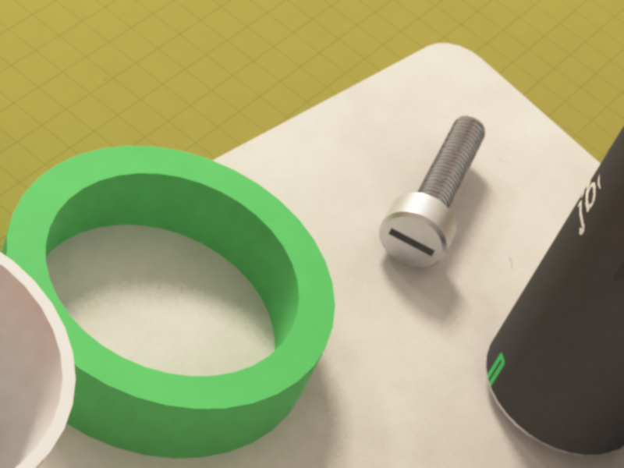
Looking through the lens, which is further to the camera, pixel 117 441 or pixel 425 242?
pixel 425 242

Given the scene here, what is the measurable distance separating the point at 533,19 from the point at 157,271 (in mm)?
214

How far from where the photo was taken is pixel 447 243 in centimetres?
64.2

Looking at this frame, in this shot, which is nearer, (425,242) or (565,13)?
(425,242)

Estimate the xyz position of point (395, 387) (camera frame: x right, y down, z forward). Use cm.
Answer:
(2.5, 4.7, 61.8)

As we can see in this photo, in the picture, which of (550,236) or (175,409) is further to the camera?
(550,236)

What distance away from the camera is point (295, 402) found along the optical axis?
59.6cm

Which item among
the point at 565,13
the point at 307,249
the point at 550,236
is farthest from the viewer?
the point at 565,13

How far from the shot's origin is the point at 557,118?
728mm

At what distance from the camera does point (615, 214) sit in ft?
1.84

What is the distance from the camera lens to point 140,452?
0.57 m

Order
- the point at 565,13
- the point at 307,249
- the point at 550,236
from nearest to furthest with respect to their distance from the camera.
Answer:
the point at 307,249
the point at 550,236
the point at 565,13

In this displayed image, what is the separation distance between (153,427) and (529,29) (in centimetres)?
26.6

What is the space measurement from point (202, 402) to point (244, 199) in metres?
0.08

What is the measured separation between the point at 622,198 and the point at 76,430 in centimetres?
16.5

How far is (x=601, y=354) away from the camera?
23.01 inches

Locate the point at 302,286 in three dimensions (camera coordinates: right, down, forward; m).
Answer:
(-0.003, 0.016, 0.600)

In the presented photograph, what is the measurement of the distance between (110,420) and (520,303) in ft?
0.43

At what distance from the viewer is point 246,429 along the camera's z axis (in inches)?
22.68

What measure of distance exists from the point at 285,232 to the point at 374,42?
13.3 centimetres

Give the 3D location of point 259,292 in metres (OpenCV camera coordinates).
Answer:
(-0.016, 0.018, 0.625)

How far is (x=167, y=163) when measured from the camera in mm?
616

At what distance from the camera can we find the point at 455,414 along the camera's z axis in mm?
618
